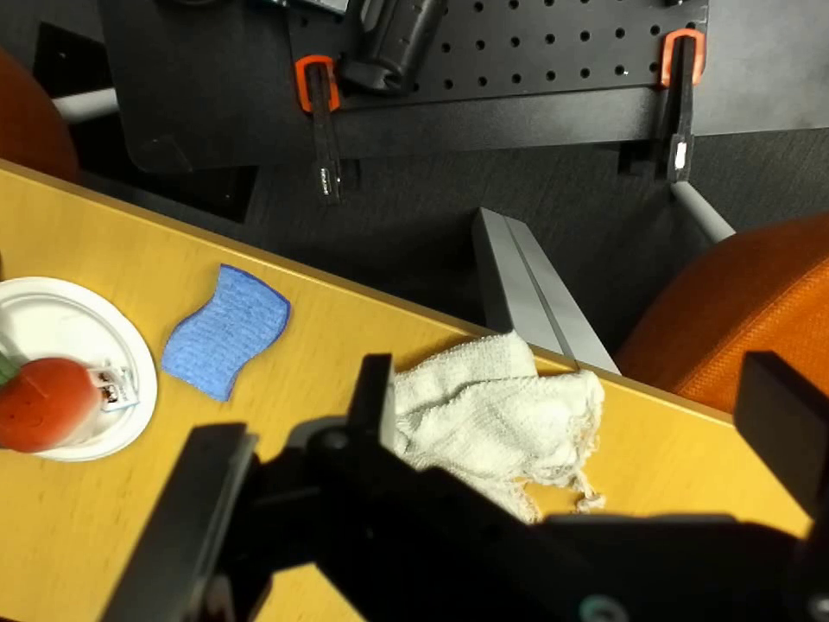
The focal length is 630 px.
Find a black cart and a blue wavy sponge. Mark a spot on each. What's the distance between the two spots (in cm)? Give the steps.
Black cart: at (508, 122), depth ≈ 48.9 cm
Blue wavy sponge: at (227, 332), depth ≈ 53.6 cm
Difference across the image ≈ 28.5 cm
Depth difference = 53.6 - 48.9 = 4.7 cm
Total distance = √(difference across the image² + depth difference²) = √(28.5² + 4.7²) = 28.9 cm
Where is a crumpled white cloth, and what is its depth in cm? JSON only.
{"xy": [499, 415], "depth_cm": 54.0}
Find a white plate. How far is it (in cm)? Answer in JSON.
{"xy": [132, 345], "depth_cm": 54.7}
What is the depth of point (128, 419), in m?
0.567
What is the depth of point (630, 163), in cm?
53.5
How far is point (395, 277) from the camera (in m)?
1.314
